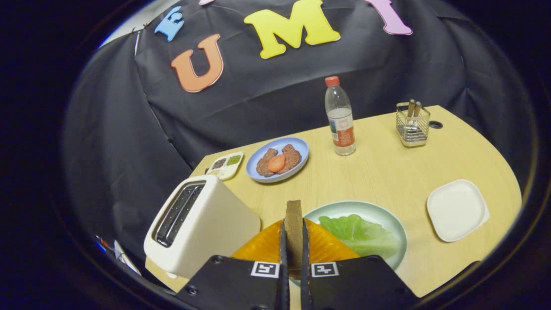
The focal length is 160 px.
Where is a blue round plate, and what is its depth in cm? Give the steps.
Position in the image: (296, 142)
Edge pixels: (248, 175), (308, 145)
Span in pixels = √((308 - 248)² + (175 - 145)²) = 67 px
Actual span ≈ 21.3 cm
Distance = focal length × actual span / span in pixels = 160 × 21.3 / 67 = 50.9 cm
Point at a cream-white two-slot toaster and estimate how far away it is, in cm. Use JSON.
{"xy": [204, 225], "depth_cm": 15.9}
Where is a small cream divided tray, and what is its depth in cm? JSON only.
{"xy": [224, 168], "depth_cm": 54.9}
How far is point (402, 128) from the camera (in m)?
0.381
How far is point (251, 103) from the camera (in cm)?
70.1
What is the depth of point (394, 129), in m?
0.454
